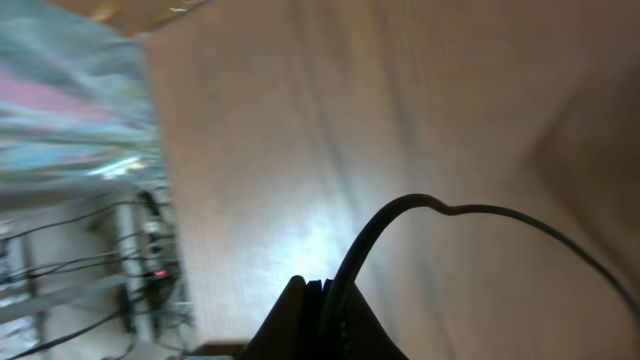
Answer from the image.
Input: how much further is pixel (101,235) than pixel (554,57) from the cam
[cm]
Output: roughly 139.1 cm
Input: How far is pixel (564,274) from me, looking through this camera (cm)?
Output: roughly 22.7 cm
Input: Give me the range from the camera to pixel (210,159). [cm]
Output: roughly 33.7 cm
Input: Estimate depth: pixel (383,321). [cm]
Output: roughly 27.5 cm
Input: What distance is there between pixel (101,235) and pixel (530,263) (cm)?
Output: roughly 188.3 cm
